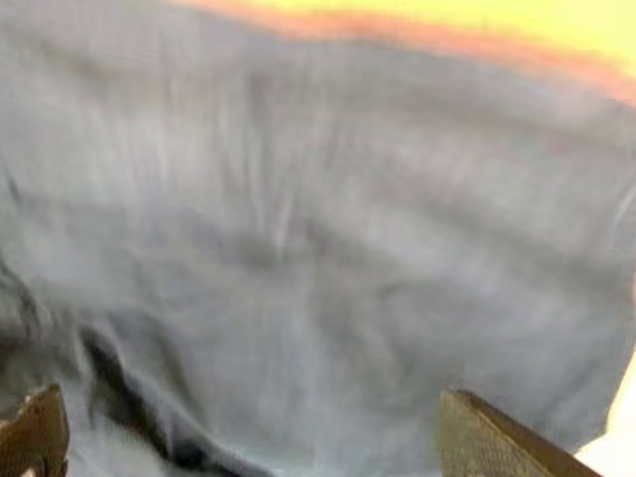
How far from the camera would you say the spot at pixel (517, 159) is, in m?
I'd say 0.212m.
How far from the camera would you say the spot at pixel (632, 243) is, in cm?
Roughly 21.0cm from the viewpoint.
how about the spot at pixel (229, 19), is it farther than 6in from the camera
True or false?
True
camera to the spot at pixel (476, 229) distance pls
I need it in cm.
21.8cm.
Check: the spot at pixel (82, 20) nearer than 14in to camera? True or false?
True
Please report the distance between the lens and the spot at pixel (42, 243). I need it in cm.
It's roughly 25.8cm from the lens.
